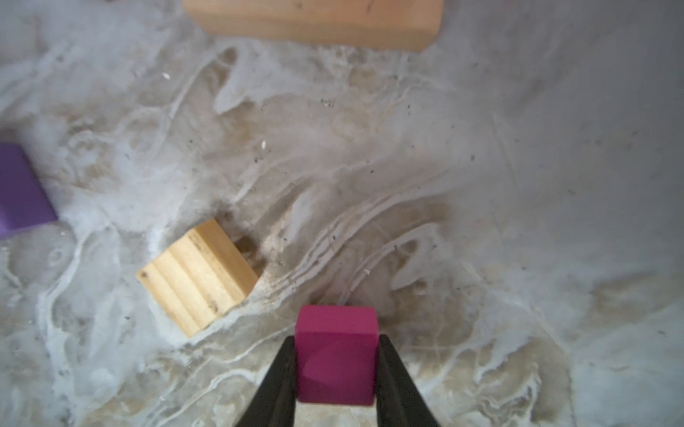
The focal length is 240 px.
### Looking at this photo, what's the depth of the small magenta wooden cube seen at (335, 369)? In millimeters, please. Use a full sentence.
Looking through the camera, the small magenta wooden cube seen at (335, 369) is about 85 mm away.

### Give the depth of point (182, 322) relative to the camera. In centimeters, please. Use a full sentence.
In camera coordinates, point (182, 322) has a depth of 8.9 cm.

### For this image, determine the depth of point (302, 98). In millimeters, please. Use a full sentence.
Seen from the camera, point (302, 98) lies at a depth of 87 mm.

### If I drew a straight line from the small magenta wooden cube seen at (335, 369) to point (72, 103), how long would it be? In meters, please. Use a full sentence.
The distance from the small magenta wooden cube seen at (335, 369) to point (72, 103) is 0.132 m.

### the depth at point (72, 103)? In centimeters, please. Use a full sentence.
Point (72, 103) sits 8.8 cm from the camera.

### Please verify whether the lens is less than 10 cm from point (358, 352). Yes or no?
yes

